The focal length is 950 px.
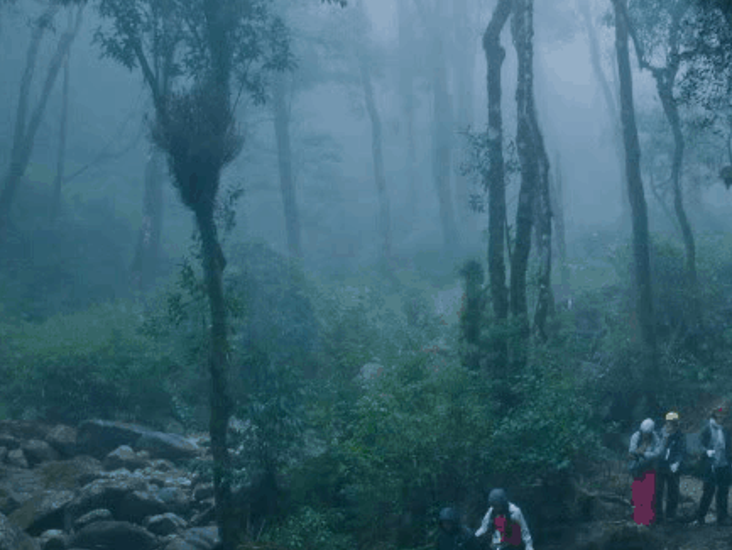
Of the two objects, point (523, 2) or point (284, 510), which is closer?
point (284, 510)

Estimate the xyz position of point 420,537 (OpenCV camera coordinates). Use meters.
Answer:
(0.82, 3.87, 13.89)

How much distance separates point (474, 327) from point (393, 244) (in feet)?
98.5

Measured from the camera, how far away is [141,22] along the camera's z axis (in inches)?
683

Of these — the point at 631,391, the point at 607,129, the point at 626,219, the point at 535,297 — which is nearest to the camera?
the point at 631,391

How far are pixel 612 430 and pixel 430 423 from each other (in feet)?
18.1

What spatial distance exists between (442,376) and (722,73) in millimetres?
6459

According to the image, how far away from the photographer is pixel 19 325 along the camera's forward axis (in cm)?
2581

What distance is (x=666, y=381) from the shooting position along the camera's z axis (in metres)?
19.0

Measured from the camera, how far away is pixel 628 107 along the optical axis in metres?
22.1

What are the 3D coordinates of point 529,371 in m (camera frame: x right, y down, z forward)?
(2.78, 1.63, 15.77)

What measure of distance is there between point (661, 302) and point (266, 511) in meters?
11.0

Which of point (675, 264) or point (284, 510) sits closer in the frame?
point (284, 510)

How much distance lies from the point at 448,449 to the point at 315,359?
8.66m

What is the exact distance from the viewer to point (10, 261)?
35.8 meters

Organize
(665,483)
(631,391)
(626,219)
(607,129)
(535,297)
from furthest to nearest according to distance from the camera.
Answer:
1. (607,129)
2. (626,219)
3. (535,297)
4. (631,391)
5. (665,483)

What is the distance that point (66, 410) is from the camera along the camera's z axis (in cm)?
2217

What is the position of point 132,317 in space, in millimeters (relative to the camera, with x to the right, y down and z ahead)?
(-5891, 1164, 26377)

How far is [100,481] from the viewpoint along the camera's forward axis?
16668 millimetres

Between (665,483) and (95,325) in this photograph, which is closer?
(665,483)

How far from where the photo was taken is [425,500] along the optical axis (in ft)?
46.5

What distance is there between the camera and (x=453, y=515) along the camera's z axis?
449 inches

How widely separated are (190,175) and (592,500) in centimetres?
817
